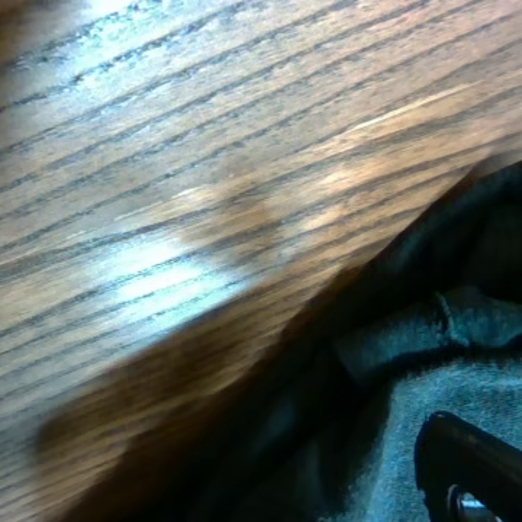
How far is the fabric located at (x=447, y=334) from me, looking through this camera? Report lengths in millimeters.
Approximately 105 millimetres
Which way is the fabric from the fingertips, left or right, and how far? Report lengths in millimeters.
Right by 57 millimetres
